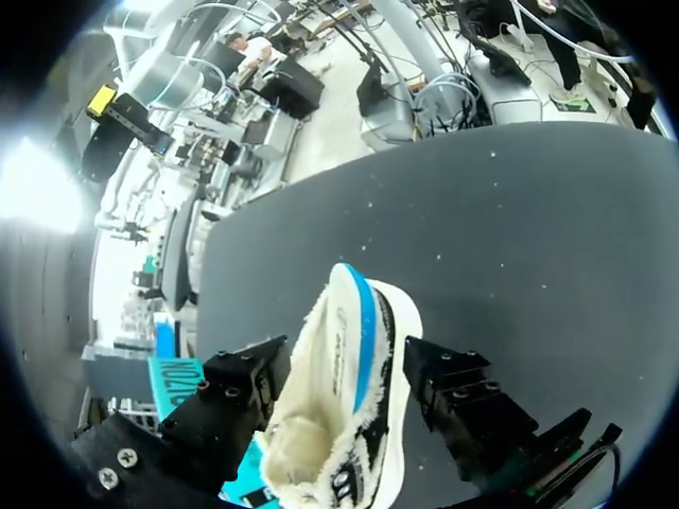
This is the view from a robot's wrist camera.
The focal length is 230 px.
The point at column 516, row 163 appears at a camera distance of 0.13 m.
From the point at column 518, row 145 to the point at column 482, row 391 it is 0.19 m.
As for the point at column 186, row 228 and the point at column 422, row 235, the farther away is the point at column 186, row 228.
